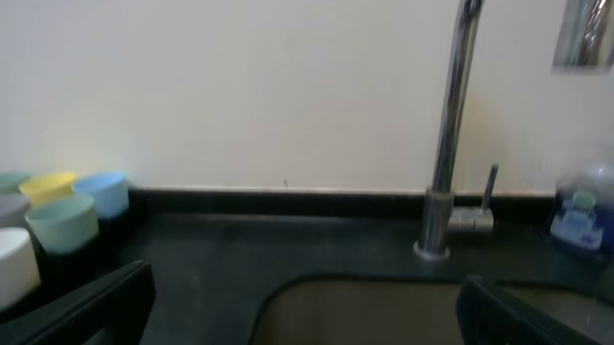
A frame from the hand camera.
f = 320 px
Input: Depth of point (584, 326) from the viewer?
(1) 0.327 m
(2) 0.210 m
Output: (1)
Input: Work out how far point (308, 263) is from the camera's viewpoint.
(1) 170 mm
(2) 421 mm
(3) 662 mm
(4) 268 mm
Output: (2)
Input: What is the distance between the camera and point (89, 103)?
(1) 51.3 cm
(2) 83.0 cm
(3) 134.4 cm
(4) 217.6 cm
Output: (1)
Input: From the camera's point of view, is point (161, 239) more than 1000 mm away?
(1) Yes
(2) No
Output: (2)
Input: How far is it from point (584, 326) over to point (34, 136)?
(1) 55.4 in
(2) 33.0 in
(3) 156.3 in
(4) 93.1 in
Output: (2)
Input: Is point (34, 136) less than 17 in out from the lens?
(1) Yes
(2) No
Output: (2)
